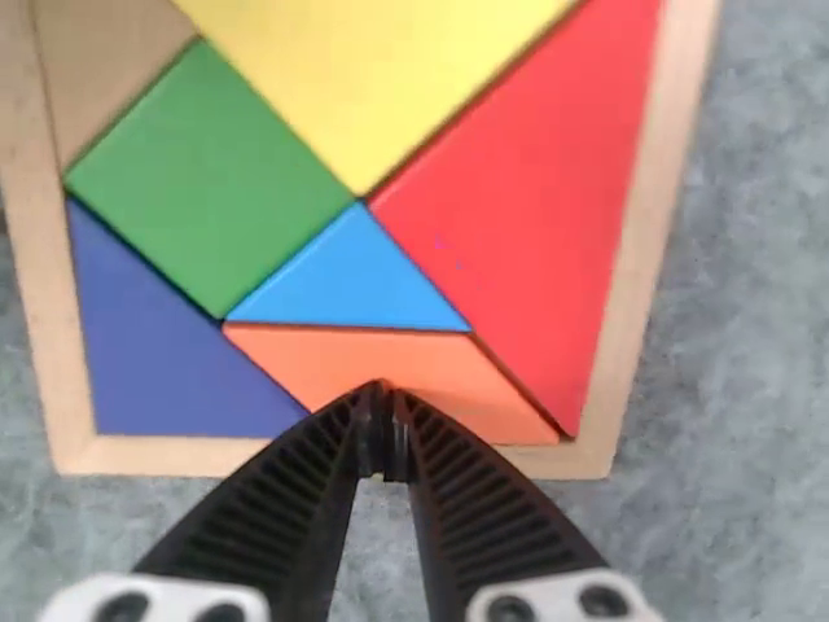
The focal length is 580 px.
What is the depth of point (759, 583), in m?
0.162
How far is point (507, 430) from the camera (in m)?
0.130
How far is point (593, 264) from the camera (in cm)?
11.6
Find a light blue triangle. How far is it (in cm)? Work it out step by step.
Location: (350, 277)
Edge pixels: (348, 326), (353, 204)
Apparent size = sqrt((353 - 348)^2 + (326 - 204)^2) = 122 px
True size: about 2.4 cm
Depth = focal length * true size / apparent size = 580 * 2.4 / 122 = 11.4 cm
